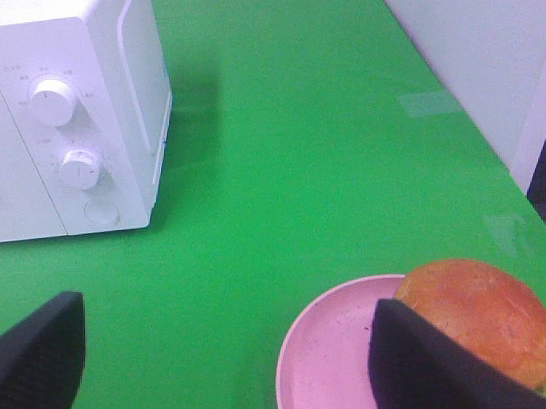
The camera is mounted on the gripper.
(1) To tow the burger near (479, 313) further from the centre of the photo, which side of it should the rope be tied to, right or left?
Solution: Right
(2) For someone standing in front of the camera and facing it, is the burger near (479, 313) to their right or left?
Solution: Left
